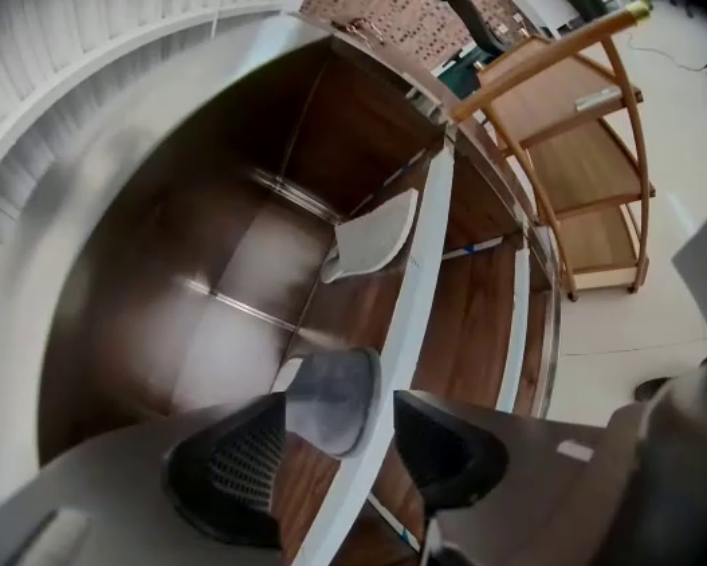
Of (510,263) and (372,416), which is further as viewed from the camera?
(510,263)

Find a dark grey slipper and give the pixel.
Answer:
(333, 396)

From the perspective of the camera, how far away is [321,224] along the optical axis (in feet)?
1.954

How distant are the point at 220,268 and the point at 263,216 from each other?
191 mm

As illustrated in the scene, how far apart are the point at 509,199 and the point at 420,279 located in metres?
0.331

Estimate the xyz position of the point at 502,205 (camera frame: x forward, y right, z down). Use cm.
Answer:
(36.4, 31.1, -16.5)

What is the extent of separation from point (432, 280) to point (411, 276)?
0.073ft

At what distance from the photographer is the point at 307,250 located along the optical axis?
55.9cm

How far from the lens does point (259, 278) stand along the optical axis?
1.580ft

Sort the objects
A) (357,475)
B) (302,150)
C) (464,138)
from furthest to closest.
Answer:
(302,150) → (464,138) → (357,475)

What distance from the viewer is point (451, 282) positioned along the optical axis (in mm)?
552

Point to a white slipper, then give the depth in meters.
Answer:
[373, 236], 0.258 meters

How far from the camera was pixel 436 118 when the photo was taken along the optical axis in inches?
10.59

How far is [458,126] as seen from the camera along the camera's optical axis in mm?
261

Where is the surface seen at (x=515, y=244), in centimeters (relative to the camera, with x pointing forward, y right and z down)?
(41.5, 38.8, -9.7)

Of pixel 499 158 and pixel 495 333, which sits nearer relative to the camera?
pixel 499 158

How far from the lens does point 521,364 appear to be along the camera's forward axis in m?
0.304

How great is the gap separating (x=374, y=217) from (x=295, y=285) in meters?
0.333

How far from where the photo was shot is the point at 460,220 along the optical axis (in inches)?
17.92

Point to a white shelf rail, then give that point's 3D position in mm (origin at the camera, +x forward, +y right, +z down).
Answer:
(416, 307), at (185, 59, 23)
